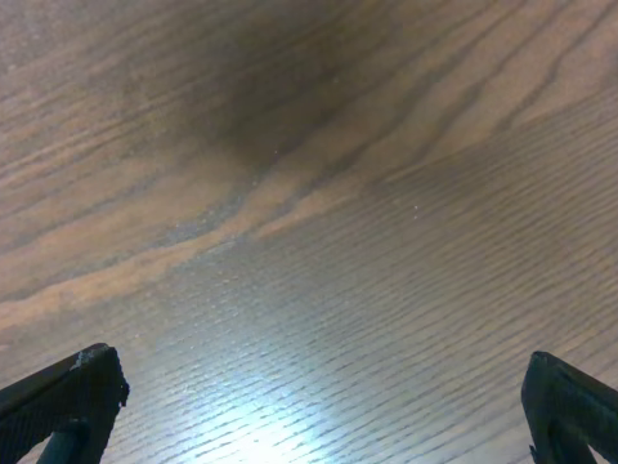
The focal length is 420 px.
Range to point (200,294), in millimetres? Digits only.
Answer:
220
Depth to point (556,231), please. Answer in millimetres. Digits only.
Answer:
223
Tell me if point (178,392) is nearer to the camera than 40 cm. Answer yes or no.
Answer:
yes
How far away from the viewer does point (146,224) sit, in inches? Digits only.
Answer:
8.7
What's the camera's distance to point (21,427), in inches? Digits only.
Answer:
2.6
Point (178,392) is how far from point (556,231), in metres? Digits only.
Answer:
0.220
